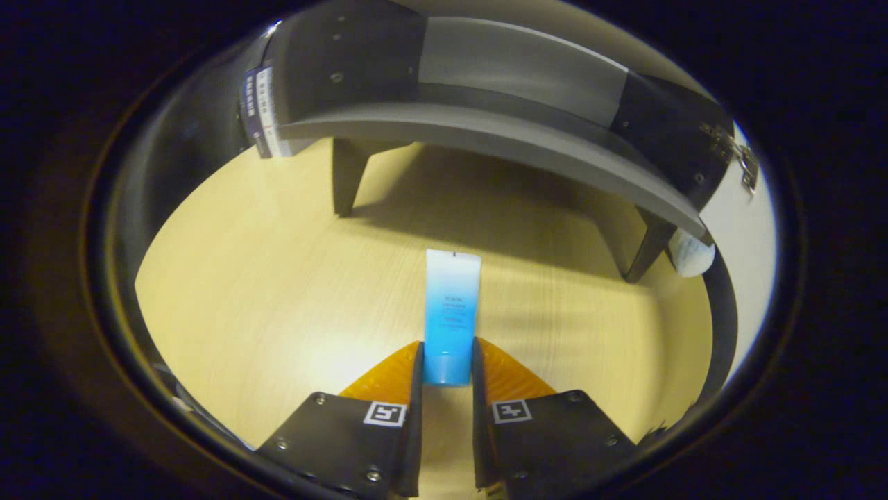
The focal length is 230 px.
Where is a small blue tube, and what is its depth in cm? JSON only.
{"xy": [451, 266], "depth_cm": 14.6}
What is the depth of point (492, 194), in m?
0.251
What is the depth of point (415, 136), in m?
0.107
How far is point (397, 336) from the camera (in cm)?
15.1
